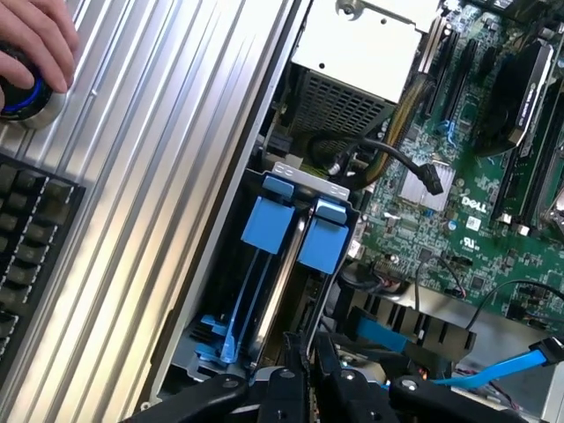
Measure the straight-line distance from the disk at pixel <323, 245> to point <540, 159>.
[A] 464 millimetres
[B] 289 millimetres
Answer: B
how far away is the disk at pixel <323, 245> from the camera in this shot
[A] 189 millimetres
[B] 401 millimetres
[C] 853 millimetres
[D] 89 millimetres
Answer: A
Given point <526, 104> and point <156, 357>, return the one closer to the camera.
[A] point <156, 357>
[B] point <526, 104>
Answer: A
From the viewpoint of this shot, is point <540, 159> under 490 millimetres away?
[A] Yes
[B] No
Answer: A
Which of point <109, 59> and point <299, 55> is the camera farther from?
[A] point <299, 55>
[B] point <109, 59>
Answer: B
